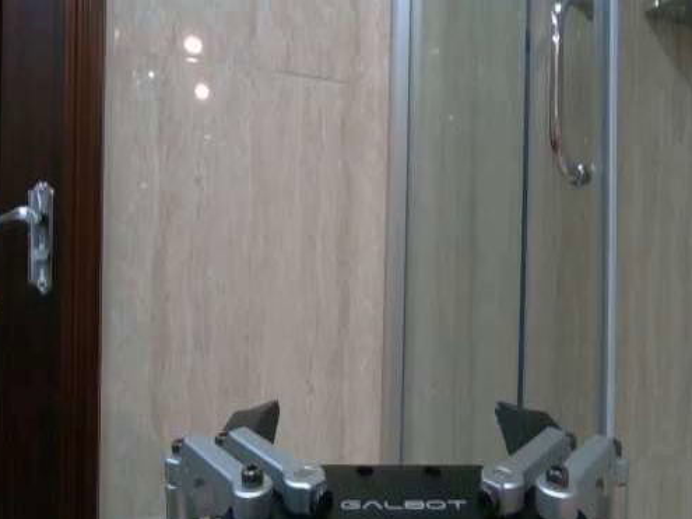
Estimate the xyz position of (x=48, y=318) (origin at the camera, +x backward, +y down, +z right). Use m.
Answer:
(-0.831, 0.078, -0.528)

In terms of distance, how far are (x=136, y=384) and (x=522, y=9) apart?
72.2cm

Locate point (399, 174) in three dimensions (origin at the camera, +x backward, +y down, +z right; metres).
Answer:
(-0.876, -0.124, 0.104)

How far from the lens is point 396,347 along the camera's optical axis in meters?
0.866

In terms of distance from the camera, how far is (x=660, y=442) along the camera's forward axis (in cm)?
107.8

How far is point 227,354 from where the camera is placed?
0.816 m

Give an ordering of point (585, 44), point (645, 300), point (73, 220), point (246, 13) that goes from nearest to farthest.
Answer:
point (585, 44) < point (73, 220) < point (246, 13) < point (645, 300)

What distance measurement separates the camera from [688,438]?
3.605 ft

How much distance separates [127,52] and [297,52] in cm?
28.4

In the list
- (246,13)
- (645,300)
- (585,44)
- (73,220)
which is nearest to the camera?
(585,44)

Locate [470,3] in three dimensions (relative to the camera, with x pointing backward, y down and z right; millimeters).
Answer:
(-793, -337, 220)

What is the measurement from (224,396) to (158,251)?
0.721 feet

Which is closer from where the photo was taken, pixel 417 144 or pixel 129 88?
pixel 129 88

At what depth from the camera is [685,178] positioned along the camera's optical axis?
1.097 m

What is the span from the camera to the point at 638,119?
106.0 centimetres

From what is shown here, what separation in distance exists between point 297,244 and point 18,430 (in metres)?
0.546

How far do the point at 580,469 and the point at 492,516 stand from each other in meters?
0.033

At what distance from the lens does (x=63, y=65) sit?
0.746 metres

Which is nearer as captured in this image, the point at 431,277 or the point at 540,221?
the point at 540,221

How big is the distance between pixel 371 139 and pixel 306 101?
133 mm

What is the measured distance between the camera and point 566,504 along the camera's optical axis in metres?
0.129

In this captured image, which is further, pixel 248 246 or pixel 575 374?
pixel 248 246

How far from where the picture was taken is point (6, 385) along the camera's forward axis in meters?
0.820
